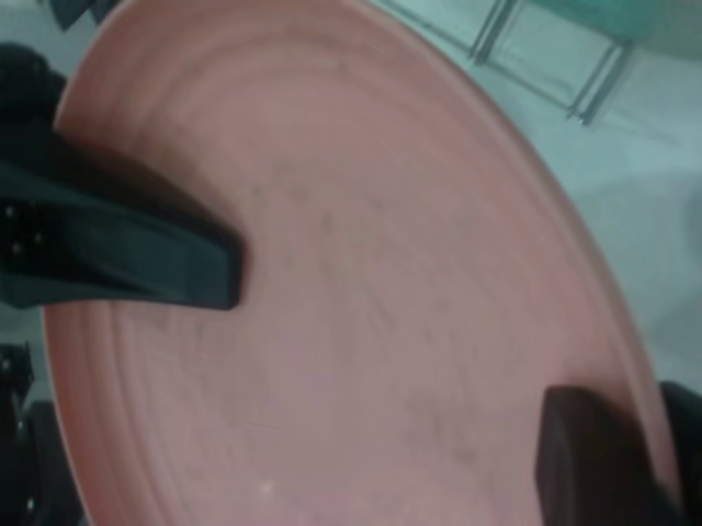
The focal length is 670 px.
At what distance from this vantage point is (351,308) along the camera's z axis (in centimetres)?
17.6

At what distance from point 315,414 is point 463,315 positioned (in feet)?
0.199

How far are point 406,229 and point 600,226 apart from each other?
0.585 feet

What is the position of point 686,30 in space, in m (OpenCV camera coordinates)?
(0.147, -0.103, 0.289)

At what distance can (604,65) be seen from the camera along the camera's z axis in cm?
31.7

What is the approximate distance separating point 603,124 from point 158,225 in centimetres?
21.8

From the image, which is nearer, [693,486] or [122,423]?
[693,486]

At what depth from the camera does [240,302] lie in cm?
20.2

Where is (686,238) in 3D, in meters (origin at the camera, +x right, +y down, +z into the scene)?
(0.139, -0.012, 0.275)

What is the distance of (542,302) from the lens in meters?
0.136

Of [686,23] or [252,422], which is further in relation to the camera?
[686,23]

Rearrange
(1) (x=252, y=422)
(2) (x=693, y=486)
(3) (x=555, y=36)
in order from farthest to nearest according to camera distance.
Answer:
(3) (x=555, y=36), (1) (x=252, y=422), (2) (x=693, y=486)

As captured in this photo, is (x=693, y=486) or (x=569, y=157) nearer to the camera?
(x=693, y=486)

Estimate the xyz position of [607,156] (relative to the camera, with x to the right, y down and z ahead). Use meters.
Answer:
(0.120, -0.052, 0.309)

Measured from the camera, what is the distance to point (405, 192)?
0.156m

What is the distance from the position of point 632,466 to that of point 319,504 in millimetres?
116

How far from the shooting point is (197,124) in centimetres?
19.3

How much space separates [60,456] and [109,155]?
1.131ft

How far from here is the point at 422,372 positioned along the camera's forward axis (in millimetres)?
164

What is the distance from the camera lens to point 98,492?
23.6cm

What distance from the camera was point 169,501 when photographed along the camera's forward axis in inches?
9.07

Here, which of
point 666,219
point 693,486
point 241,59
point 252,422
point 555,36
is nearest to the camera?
point 693,486

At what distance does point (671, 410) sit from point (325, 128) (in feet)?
0.325
